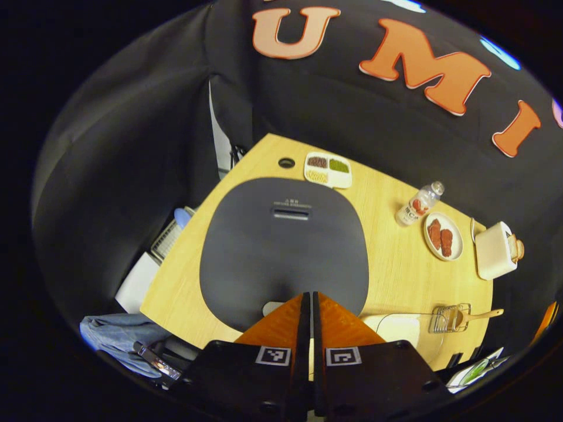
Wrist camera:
how far apart the bottle seen at 419,206 and the divided dish seen at 328,169
Close to 330 mm.
how far apart the rice cooker seen at 284,246 and the wooden table seen at 396,264
Close to 387 mm.
how far apart pixel 246,133 and pixel 401,136
Close to 817 mm.
